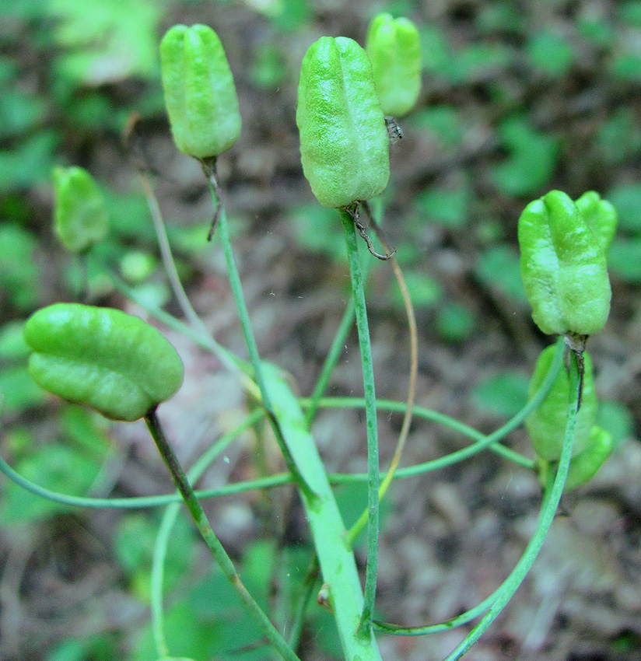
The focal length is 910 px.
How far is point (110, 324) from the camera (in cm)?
22.2
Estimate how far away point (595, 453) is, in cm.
26.3
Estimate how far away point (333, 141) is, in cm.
21.2
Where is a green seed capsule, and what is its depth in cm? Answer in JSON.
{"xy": [341, 124], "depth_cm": 21.1}
